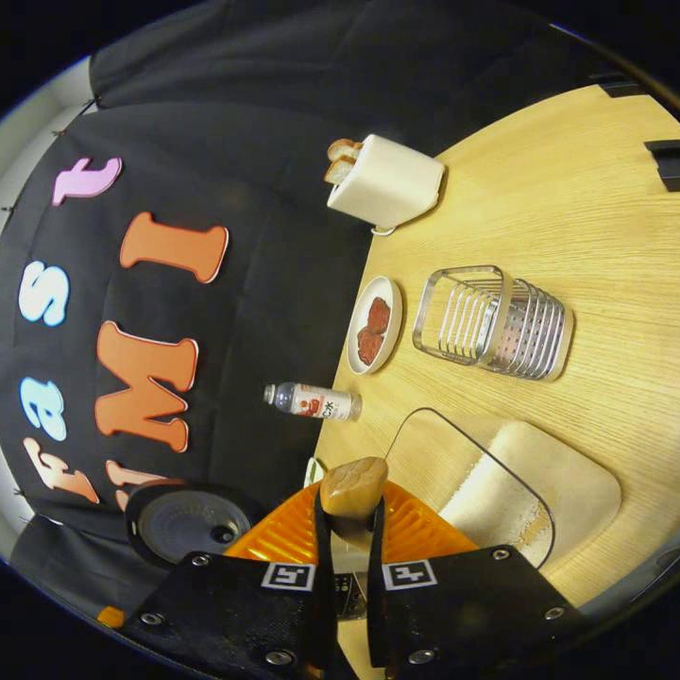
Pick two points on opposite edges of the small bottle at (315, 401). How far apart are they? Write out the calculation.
True size: about 18.3 cm
Endpoints: (265, 393), (360, 409)
Apparent size = sqrt((360 - 265)^2 + (409 - 393)^2) = 96 px
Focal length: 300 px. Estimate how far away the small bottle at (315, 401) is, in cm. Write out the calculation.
Depth = focal length * true size / apparent size = 300 * 18.3 / 96 = 57.2 cm
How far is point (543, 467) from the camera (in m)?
0.19
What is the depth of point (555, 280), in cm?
21.8
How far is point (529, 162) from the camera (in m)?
0.24
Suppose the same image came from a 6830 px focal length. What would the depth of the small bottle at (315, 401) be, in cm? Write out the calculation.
Depth = focal length * true size / apparent size = 6830 * 18.3 / 96 = 1302.0 cm
